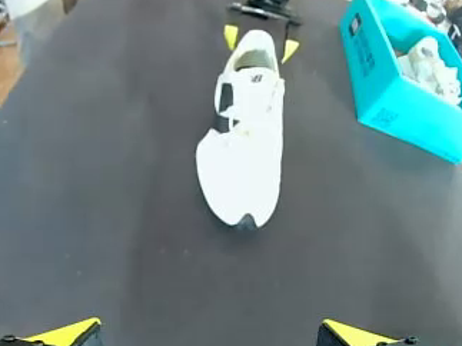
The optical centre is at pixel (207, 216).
Q1. What is the 3D position of the shoe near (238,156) relative to the camera, given as x, y, z in cm with axes x right, y forward, z up?
A1. (3.1, 35.1, 7.0)

Q2. where is the shoebox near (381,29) relative to the camera? answer as x, y, z in cm, using x right, y forward, z up.
A2. (32.3, 42.6, 35.6)

